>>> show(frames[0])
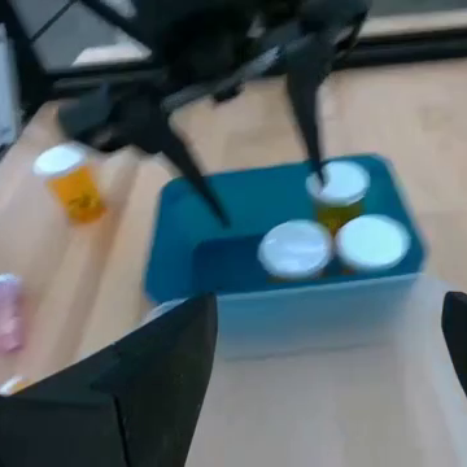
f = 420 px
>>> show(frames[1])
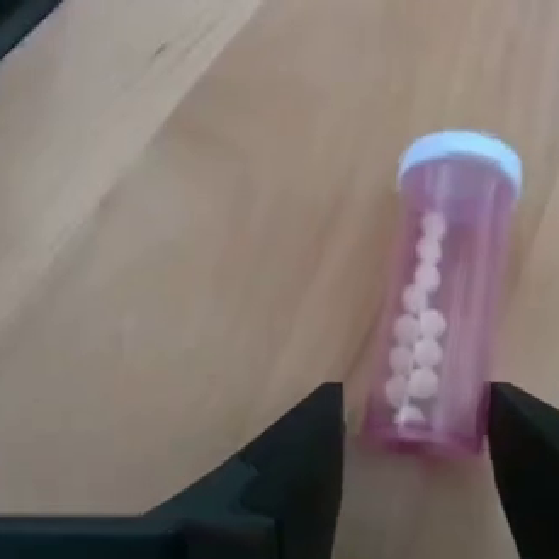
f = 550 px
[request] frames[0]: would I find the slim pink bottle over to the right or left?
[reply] Left
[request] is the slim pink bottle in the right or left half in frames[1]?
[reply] Right
